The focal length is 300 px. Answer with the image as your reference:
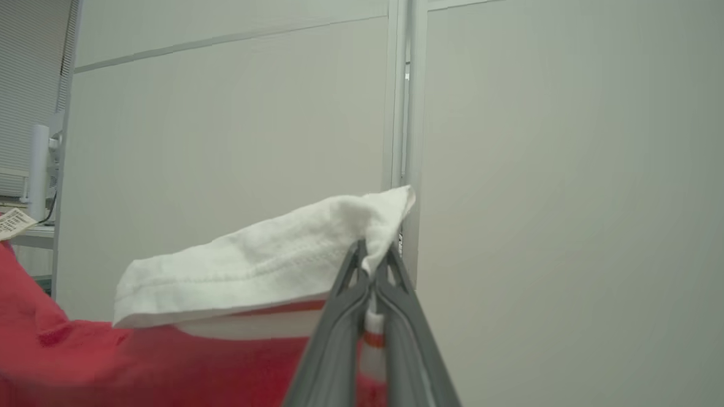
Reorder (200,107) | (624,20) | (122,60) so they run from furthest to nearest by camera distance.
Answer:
(122,60) → (200,107) → (624,20)

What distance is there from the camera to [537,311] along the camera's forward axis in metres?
0.472

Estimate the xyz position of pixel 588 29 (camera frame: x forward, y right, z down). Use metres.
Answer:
(0.478, 0.361, -0.279)

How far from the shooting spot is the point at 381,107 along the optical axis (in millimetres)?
602

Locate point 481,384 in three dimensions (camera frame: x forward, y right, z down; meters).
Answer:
(0.482, 0.200, 0.303)

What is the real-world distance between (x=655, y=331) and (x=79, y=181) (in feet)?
4.355

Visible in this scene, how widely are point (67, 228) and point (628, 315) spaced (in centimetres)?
134.1

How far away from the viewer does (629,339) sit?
0.421 meters

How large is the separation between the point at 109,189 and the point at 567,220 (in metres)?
1.103

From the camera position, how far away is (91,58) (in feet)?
2.984

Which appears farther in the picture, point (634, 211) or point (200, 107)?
point (200, 107)

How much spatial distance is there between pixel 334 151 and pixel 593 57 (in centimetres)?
46.7

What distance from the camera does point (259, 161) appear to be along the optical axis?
0.689 m

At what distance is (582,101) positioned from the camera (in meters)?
0.472

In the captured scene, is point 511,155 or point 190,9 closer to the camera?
point 511,155

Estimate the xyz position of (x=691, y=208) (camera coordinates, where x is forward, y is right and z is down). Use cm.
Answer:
(40.9, 47.7, 0.5)

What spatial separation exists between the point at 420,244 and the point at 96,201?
0.921 metres

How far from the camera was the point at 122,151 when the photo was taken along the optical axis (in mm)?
840

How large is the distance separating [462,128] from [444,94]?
7.3 centimetres

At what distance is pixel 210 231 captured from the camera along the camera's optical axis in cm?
71.5

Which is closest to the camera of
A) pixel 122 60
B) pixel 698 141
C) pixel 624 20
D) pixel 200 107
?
pixel 698 141

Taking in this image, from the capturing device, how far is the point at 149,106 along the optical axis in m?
0.820

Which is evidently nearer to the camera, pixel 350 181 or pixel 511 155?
pixel 511 155
